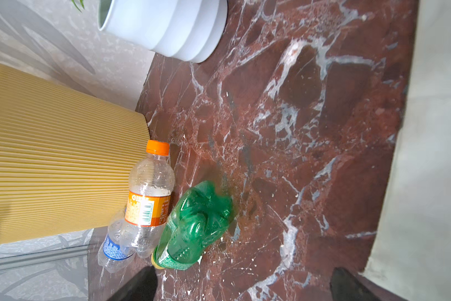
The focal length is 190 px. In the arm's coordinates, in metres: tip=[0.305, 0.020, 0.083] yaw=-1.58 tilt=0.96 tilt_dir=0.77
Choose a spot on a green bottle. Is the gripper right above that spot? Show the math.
Green bottle: at (194, 222)
Spot straight below the gripper: (306, 248)
Gap right in the image ≈ -0.080 m
Gap up in the image ≈ 0.016 m
Image right, in the arm's axes = (cos(yaw), sin(yaw)) = (cos(-1.58), sin(-1.58)) = (-0.009, -1.000)
Image up, in the arm's axes = (-sin(yaw), cos(yaw)) = (1.000, -0.009)
Move = gap right * image right + gap up * image up = -0.080 * (-0.009, -1.000) + 0.016 * (1.000, -0.009) = (0.017, 0.080) m
Target = tip + move = (0.305, 0.020) + (0.017, 0.080) = (0.322, 0.100) m
Distance to move = sqrt(0.017^2 + 0.080^2) = 0.082 m
Lined up (within 0.02 m)? 0.082 >= 0.02, so no
